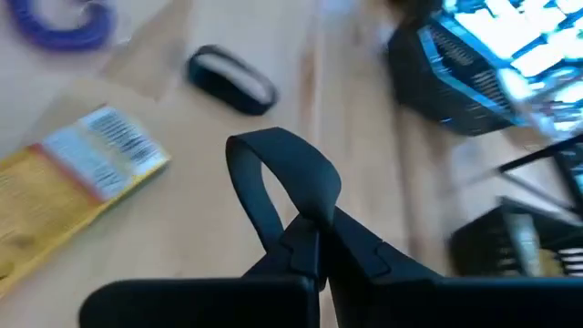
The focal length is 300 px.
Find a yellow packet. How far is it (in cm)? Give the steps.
Pixel: (67, 177)
Endpoints: (24, 149), (85, 226)
Apparent size = √((85 − 24)² + (226 − 149)²) = 98 px
Real size ≈ 3.3 cm
Distance = focal length × real size / apparent size = 300 × 3.3 / 98 = 10.1 cm
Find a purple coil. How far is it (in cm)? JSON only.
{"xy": [86, 37], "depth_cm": 14.0}
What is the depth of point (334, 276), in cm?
8.3
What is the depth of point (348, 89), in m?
0.259
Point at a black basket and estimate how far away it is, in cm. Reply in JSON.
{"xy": [483, 251], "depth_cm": 20.8}
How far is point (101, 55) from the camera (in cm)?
14.9
